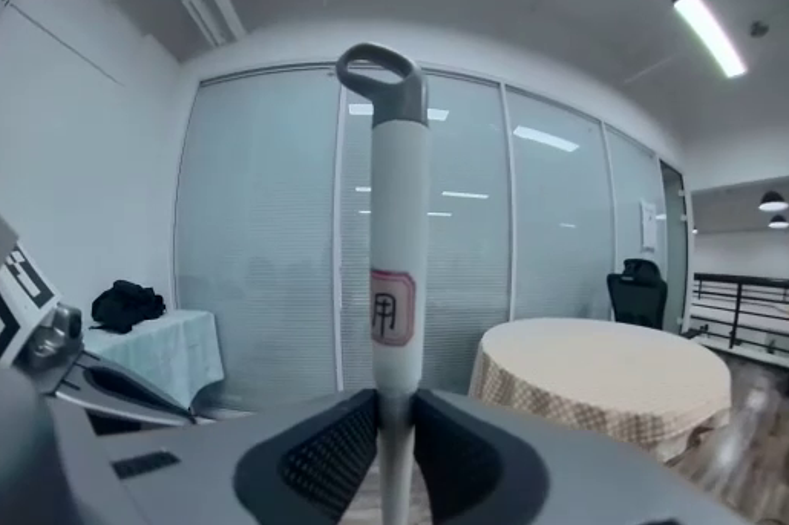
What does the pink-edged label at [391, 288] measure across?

0.017 metres or so.

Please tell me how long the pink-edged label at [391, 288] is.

It comes to about 0.030 metres.

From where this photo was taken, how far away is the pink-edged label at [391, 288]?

Estimated at 0.088 metres.

